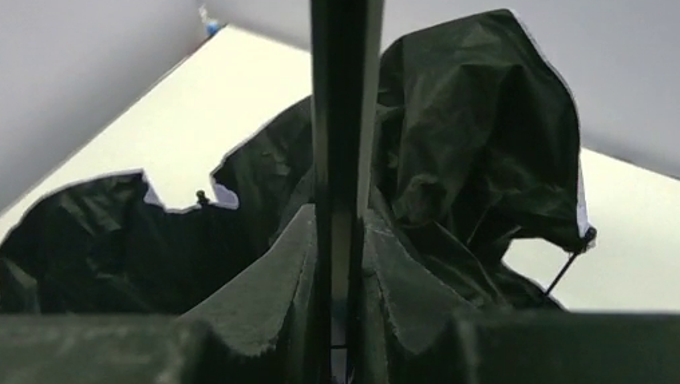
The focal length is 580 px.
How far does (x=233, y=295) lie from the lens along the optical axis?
0.296ft

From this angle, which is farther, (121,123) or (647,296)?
(121,123)

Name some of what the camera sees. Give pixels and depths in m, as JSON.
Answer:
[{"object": "shaft", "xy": [347, 31], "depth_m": 0.071}]

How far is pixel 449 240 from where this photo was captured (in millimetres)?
243

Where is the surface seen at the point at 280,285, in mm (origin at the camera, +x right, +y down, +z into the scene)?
(-9, 15, 94)

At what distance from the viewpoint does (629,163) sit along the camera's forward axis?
57.2cm

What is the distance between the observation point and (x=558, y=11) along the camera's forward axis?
501 mm

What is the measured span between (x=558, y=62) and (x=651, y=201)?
0.157 metres

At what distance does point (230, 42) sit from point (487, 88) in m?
0.595

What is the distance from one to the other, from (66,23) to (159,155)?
0.613 ft

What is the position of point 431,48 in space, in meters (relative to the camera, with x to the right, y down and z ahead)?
(0.041, -0.064, 0.256)

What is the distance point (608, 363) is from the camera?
3.2 cm

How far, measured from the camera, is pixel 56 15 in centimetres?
64.1

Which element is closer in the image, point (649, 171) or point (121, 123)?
point (649, 171)

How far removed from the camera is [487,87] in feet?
0.796

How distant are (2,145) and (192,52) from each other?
0.934 feet

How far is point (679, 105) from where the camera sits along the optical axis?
0.501m
